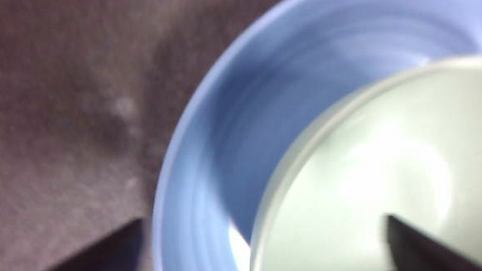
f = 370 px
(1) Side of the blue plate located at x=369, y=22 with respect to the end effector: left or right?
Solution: Right.
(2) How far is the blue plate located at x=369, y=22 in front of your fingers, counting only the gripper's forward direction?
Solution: Roughly 57 mm.
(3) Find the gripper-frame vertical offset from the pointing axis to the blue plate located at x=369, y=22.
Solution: 60 mm up.
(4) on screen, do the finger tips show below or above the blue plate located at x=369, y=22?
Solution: Below.
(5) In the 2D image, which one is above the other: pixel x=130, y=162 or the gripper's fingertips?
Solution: Pixel x=130, y=162.
